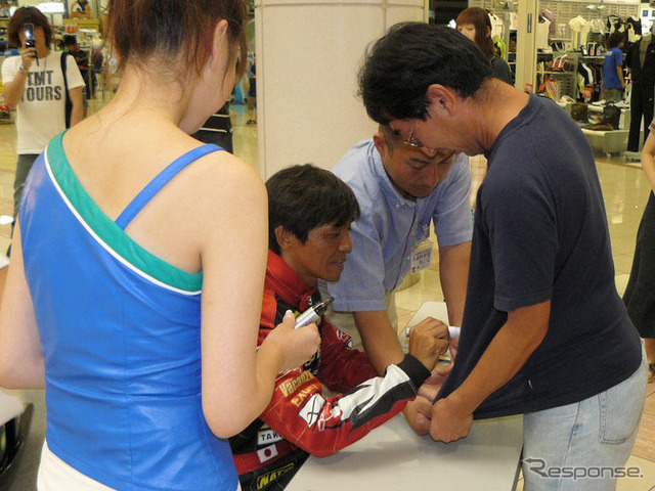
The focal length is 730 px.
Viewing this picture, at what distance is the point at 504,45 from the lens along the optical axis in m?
8.55

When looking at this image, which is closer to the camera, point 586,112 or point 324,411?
point 324,411

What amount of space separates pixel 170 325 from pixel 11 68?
4174mm

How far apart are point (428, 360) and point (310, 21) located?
2.47m

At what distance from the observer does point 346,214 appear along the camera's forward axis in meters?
1.72

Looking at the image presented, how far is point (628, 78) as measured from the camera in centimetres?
1225

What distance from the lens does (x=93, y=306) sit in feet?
2.93

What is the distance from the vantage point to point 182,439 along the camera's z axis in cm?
92

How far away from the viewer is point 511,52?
31.1 feet

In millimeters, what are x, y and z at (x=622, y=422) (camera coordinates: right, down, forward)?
(547, 329, 1346)

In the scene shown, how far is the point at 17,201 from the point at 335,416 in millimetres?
3412

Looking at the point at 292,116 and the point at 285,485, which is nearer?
the point at 285,485

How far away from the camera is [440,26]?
1321 mm

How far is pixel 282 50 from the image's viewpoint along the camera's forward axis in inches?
147

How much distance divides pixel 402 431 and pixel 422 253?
660mm

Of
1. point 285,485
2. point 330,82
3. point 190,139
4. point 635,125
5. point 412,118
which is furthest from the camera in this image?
point 635,125

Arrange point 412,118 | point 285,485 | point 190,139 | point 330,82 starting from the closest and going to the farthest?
point 190,139 → point 412,118 → point 285,485 → point 330,82

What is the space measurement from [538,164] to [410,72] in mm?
287

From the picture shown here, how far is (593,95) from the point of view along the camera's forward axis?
39.4 feet

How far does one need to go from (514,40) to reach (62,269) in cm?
946

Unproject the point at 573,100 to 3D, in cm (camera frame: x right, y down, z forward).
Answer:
(399, -235, 1177)

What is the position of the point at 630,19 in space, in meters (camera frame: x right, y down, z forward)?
(5.19, -3.86, 12.44)

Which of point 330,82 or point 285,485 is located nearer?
point 285,485
